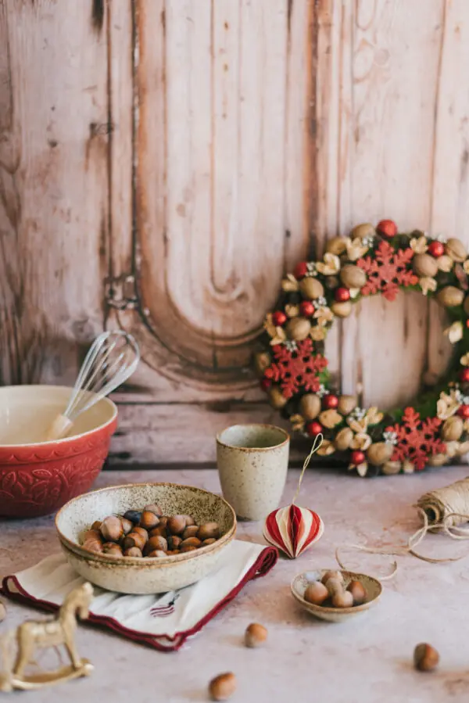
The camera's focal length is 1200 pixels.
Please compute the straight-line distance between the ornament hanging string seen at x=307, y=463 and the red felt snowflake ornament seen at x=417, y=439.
Estimated: 12 cm.

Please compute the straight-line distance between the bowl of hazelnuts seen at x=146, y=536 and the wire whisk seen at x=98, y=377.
Estimated: 30 cm.

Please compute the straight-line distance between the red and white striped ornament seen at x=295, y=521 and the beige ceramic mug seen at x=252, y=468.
Estimated: 8 cm.

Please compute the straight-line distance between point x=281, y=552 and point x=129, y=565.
Estimated: 18 cm.

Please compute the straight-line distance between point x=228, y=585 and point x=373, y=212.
Estimated: 47 cm.

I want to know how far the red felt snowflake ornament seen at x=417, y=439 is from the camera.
Close to 130 cm.

